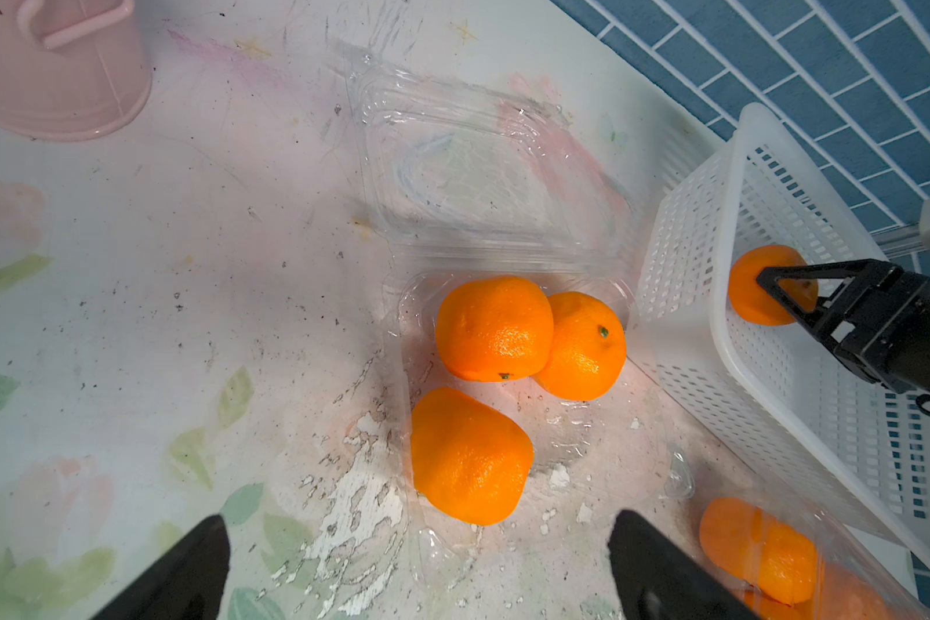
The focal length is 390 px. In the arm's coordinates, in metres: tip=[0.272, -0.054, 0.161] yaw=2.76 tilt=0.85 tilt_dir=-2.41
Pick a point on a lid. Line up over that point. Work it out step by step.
Lid: at (485, 183)
Spot straight below the gripper: (301, 456)
Gap right in the image ≈ 0.137 m
Gap up in the image ≈ 0.199 m
Image right, in the arm's axes = (cos(yaw), sin(yaw)) = (cos(2.76), sin(2.76)) = (-0.928, 0.372)
Image up, in the arm's axes = (-sin(yaw), cos(yaw)) = (-0.372, -0.928)
Move = gap right * image right + gap up * image up = 0.137 * (-0.928, 0.372) + 0.199 * (-0.372, -0.928) = (-0.201, -0.134) m
New position = tip + move = (0.272, -0.054) + (-0.201, -0.134) = (0.071, -0.188) m
Length of the move = sqrt((-0.201)^2 + (-0.134)^2) = 0.242 m
Lined up before moving (within 0.02 m)? 0.242 >= 0.02, so no
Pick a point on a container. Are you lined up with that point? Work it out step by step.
Container: at (9, 2)
Spot straight below the gripper: (301, 456)
Gap right in the image ≈ -0.132 m
Gap up in the image ≈ 0.159 m
Image right, in the arm's axes = (cos(yaw), sin(yaw)) = (cos(2.76), sin(2.76)) = (-0.928, 0.372)
Image up, in the arm's axes = (-sin(yaw), cos(yaw)) = (-0.372, -0.928)
Move = gap right * image right + gap up * image up = -0.132 * (-0.928, 0.372) + 0.159 * (-0.372, -0.928) = (0.063, -0.197) m
New position = tip + move = (0.272, -0.054) + (0.063, -0.197) = (0.335, -0.251) m
Length of the move = sqrt(0.063^2 + (-0.197)^2) = 0.207 m
Lined up (within 0.02 m)? 0.207 >= 0.02, so no
